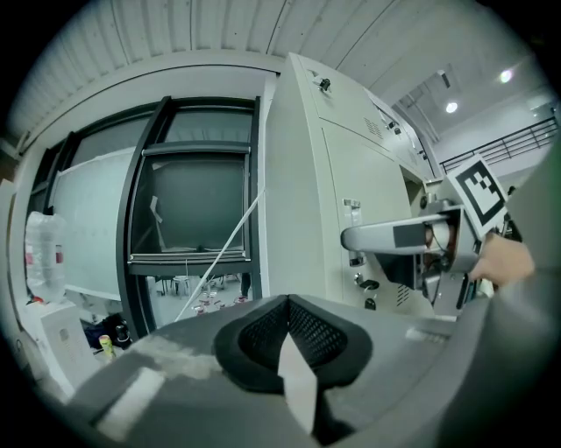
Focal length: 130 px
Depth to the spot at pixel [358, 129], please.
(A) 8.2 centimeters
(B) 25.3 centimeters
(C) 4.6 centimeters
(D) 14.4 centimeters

B

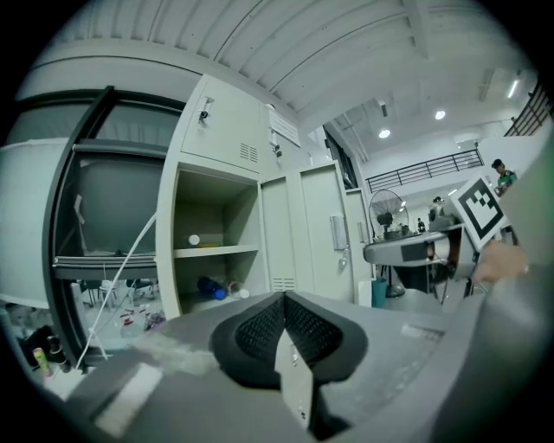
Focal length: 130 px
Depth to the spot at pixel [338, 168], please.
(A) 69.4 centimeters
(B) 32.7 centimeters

B

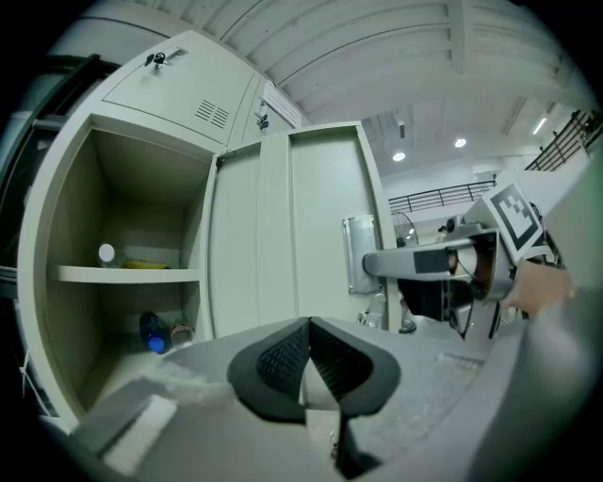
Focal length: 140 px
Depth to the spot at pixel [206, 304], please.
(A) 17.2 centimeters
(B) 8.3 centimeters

A

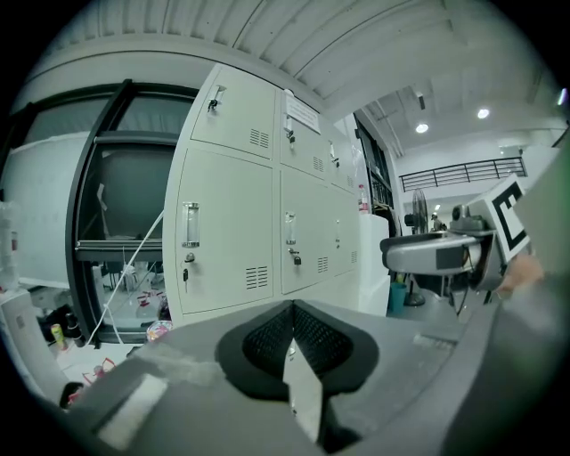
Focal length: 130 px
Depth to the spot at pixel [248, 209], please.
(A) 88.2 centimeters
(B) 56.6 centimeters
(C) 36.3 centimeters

C

